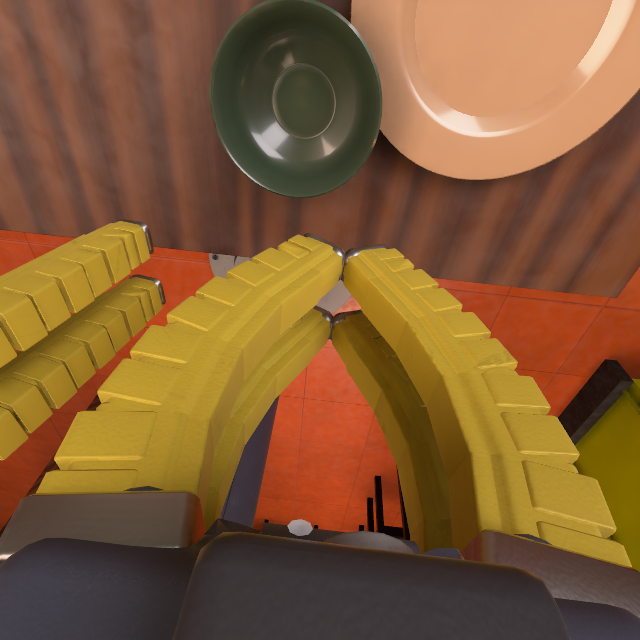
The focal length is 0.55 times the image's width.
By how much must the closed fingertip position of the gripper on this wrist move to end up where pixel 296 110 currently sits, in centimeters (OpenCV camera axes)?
(-2.9, -18.9, 20.1)

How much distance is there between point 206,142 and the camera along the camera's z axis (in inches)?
14.90

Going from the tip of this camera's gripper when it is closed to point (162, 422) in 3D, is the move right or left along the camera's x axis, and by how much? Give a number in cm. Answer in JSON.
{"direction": "left", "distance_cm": 3.6}

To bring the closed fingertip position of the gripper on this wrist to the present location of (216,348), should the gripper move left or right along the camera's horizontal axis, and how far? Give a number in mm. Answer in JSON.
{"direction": "left", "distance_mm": 31}

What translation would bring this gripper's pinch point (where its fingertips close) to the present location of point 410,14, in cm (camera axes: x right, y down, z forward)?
(6.7, -23.9, 15.1)

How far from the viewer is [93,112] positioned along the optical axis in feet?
1.208

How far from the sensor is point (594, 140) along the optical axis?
35.2 centimetres

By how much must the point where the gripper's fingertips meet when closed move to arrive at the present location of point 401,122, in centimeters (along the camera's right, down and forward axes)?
(6.9, -17.4, 19.3)

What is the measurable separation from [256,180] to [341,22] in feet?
0.457

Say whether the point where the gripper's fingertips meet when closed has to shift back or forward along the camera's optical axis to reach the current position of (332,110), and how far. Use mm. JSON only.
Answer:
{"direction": "forward", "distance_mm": 197}

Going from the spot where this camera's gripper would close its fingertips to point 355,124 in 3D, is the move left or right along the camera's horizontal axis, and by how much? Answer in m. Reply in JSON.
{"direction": "right", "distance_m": 0.026}

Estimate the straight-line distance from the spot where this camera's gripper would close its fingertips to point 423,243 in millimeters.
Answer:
318

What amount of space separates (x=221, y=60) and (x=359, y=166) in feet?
0.455

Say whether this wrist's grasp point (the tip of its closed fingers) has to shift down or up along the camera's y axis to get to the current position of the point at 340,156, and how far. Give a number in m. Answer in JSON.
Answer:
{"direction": "up", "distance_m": 0.149}

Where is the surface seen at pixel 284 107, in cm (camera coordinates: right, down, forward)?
(-3.4, -20.3, 34.7)

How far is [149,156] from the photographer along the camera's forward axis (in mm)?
391

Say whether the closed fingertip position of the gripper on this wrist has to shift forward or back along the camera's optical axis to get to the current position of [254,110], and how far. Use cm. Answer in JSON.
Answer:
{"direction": "forward", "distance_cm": 19.8}

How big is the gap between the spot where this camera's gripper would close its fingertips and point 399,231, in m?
0.305

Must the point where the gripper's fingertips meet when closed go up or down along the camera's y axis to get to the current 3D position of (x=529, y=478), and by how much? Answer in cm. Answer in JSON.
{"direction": "down", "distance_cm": 4.0}

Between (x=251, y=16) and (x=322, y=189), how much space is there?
137 millimetres
